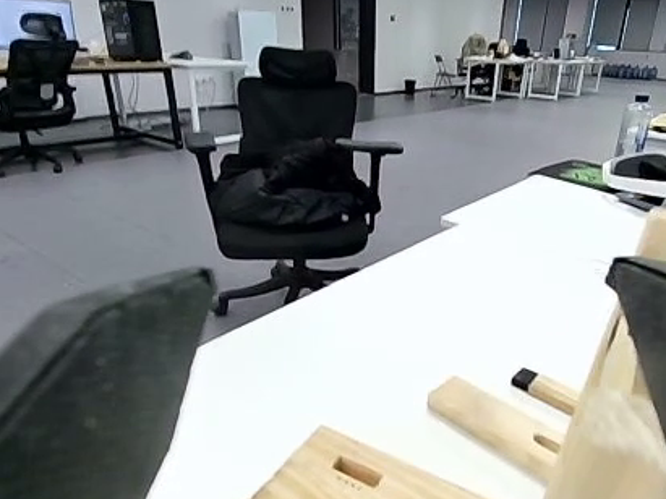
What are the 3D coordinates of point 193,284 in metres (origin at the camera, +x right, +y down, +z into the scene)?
(-0.025, 0.006, 0.093)

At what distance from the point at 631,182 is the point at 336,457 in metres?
0.880

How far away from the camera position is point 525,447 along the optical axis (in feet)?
1.239

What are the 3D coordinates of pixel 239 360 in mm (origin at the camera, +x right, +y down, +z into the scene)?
(-97, 116, 523)

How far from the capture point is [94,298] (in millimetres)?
73

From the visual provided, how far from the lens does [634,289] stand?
8.3cm

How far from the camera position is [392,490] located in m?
0.326

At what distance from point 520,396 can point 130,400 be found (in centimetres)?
46.1

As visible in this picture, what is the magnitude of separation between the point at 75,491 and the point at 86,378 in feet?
0.043

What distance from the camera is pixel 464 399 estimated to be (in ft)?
1.453

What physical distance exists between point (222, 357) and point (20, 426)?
0.488 m

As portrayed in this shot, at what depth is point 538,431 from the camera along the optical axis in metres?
0.394

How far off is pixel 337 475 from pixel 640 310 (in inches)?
11.77

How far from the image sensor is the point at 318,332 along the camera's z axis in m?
0.571

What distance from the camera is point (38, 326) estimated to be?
66mm

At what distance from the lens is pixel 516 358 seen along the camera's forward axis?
0.530 m

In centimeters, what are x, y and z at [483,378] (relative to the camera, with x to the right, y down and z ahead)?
(15.7, 13.4, 49.5)
